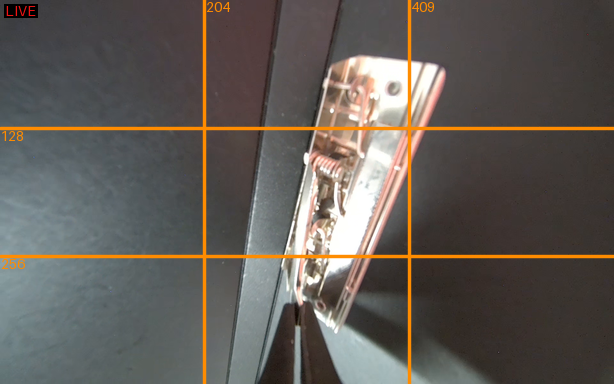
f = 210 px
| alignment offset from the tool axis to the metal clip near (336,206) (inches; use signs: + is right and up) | [0.6, 1.8] |
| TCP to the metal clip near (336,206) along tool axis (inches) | 0.3 |
